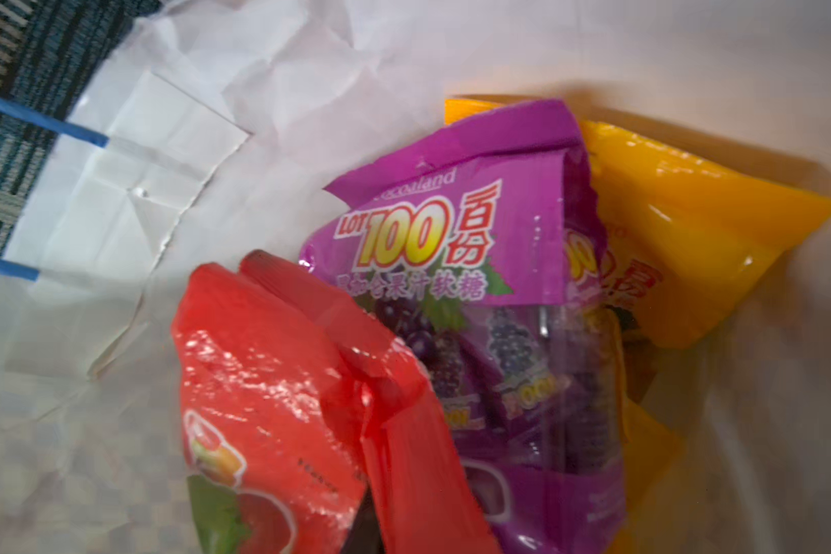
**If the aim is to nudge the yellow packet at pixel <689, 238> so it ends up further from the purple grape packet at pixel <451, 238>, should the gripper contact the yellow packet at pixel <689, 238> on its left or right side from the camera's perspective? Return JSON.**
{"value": "left"}

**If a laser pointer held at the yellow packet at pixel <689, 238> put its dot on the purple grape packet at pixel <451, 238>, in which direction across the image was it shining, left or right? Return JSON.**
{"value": "left"}

